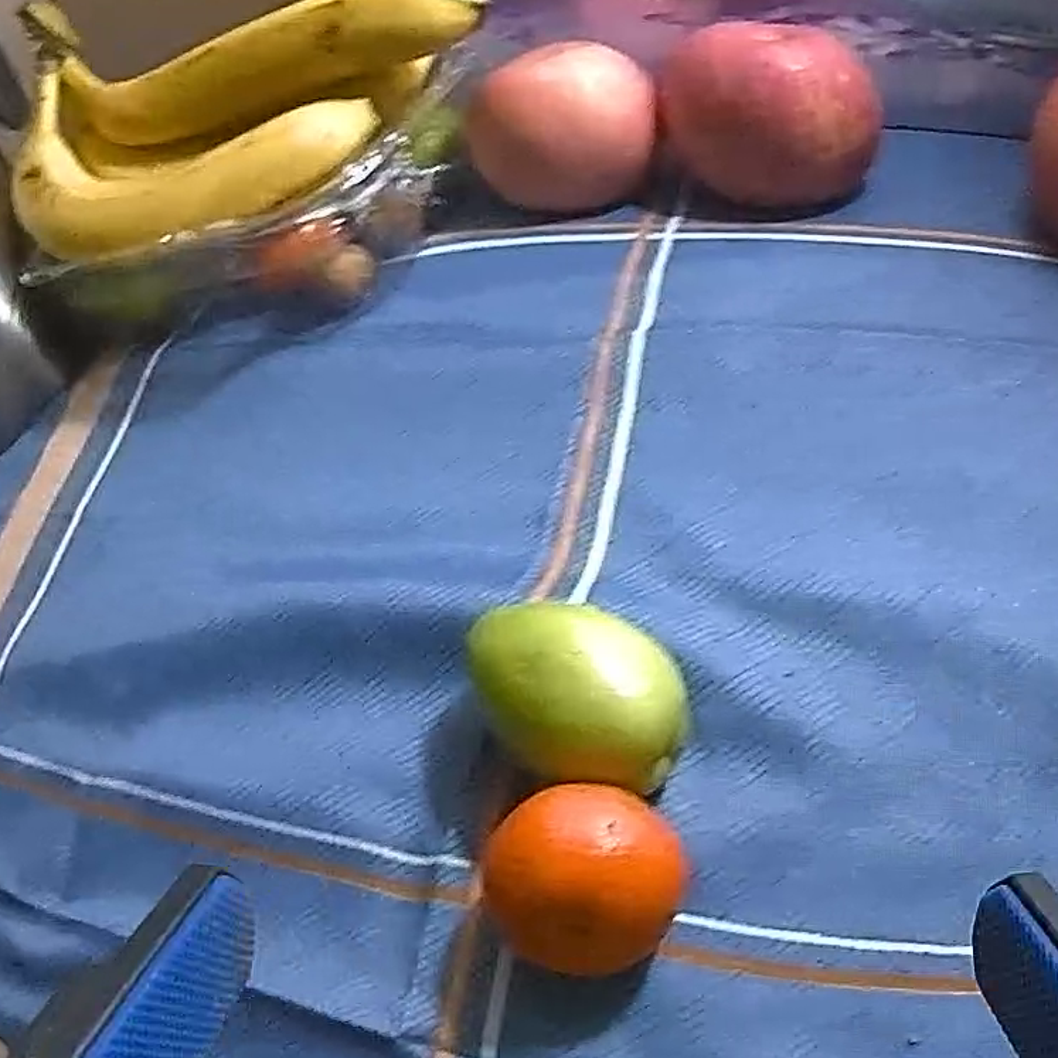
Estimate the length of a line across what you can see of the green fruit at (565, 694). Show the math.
Real size ≈ 4.7 cm
Edges: (472, 683), (690, 710)
Size in the image = sqrt((690 - 472)^2 + (710 - 683)^2) = 220 px
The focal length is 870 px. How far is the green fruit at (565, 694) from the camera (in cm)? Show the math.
Distance from the camera = focal length * real size / size in the image = 870 * 4.7 / 220 = 18.6 cm
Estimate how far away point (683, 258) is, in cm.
27.5
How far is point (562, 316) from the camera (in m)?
0.27
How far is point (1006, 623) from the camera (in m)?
0.19
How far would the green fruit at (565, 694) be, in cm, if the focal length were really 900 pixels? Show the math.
Distance from the camera = focal length * real size / size in the image = 900 * 4.7 / 220 = 19.2 cm
